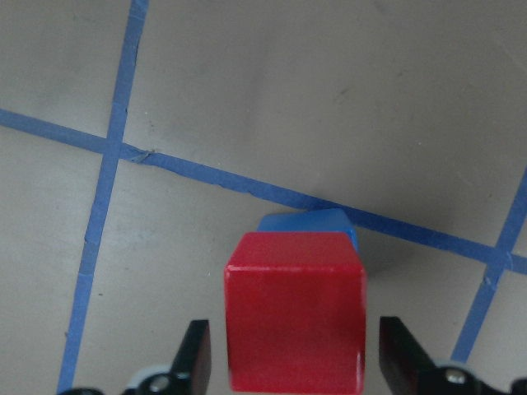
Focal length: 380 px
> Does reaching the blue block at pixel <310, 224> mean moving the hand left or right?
Right.
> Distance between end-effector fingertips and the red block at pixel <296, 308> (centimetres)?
~3.3 centimetres.
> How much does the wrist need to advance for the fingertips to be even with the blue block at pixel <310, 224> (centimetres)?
~3.7 centimetres.
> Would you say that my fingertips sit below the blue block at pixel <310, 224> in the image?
Yes.
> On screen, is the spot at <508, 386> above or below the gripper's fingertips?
Below.
